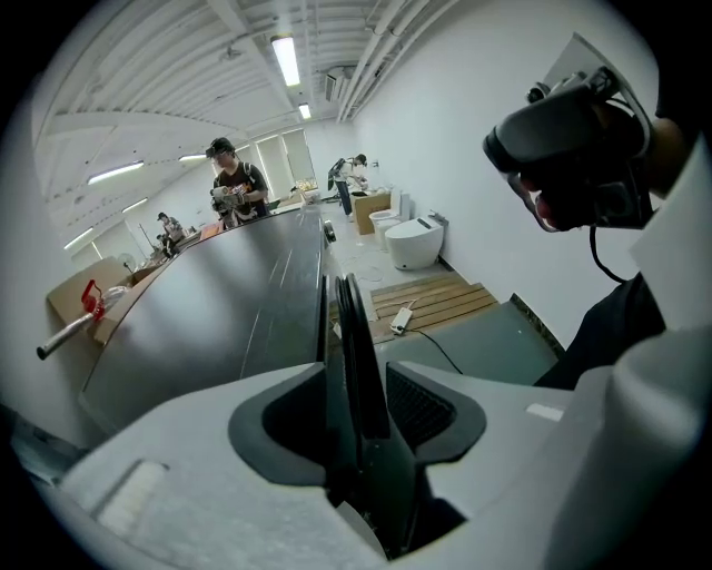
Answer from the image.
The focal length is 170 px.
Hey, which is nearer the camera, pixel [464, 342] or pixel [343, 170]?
Pixel [464, 342].
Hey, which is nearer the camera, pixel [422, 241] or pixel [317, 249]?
Pixel [317, 249].
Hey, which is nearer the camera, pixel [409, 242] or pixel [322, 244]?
Pixel [322, 244].
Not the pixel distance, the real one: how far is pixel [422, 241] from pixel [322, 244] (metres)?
Around 1.74 m.
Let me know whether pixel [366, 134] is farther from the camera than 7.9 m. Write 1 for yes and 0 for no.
0
